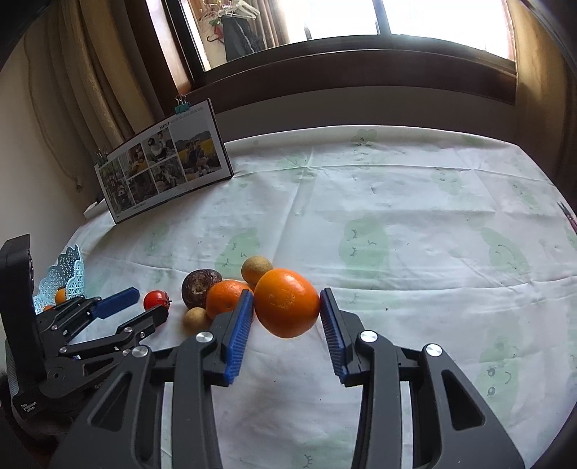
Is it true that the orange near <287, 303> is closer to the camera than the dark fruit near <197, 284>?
yes
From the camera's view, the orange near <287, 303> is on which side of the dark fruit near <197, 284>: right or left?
right
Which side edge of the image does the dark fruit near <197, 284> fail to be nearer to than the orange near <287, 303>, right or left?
right
